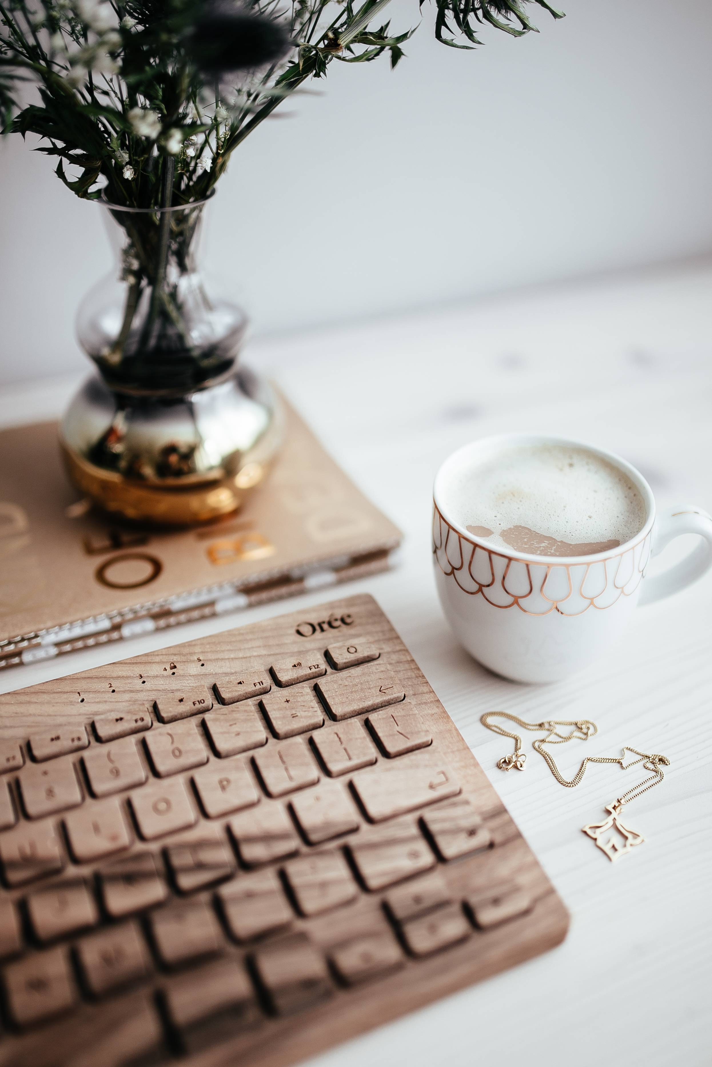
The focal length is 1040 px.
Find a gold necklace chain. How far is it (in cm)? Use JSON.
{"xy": [573, 735], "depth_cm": 39.1}
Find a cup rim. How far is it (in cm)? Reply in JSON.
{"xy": [546, 441], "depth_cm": 42.3}
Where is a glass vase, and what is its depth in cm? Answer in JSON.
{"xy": [167, 381], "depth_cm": 43.7}
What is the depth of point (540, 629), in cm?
37.3
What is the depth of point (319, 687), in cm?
38.6
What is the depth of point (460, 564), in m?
0.377
